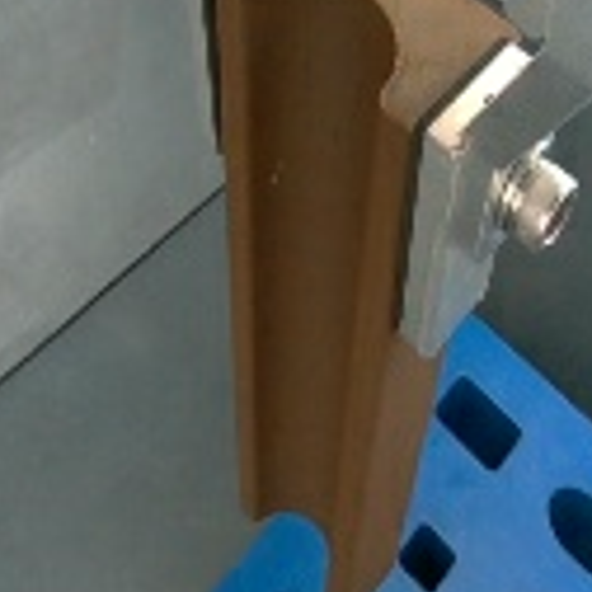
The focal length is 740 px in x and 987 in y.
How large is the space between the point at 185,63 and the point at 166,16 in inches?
1.09

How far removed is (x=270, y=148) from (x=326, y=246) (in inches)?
0.82

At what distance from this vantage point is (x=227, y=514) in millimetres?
429

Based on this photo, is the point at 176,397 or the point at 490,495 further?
the point at 176,397

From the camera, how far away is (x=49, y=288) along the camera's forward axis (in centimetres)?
48.4

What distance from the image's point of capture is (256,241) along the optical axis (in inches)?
6.61

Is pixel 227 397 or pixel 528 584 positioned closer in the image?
pixel 528 584

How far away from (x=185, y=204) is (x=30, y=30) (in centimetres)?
13.3

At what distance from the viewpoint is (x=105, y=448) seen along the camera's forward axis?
44.9cm

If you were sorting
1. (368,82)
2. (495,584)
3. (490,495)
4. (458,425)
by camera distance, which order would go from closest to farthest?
(368,82) → (495,584) → (490,495) → (458,425)

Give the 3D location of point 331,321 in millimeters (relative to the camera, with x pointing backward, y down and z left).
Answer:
(-175, 5, -8)

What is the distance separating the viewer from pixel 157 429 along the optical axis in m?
0.456

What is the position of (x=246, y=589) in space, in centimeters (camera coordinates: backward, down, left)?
(-35.5, 10.8, 2.4)

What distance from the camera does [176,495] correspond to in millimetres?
434

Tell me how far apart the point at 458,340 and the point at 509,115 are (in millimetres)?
330

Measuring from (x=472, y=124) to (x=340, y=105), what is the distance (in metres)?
0.040

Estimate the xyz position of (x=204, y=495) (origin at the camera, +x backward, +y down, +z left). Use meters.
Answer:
(-0.434, 0.090, 0.055)

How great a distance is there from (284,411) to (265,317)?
0.091 feet

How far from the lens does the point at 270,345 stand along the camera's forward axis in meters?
0.189

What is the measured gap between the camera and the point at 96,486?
437 mm

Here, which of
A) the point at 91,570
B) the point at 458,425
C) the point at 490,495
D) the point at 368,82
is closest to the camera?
the point at 368,82

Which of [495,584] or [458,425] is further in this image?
[458,425]

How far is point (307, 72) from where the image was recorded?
14.1 centimetres
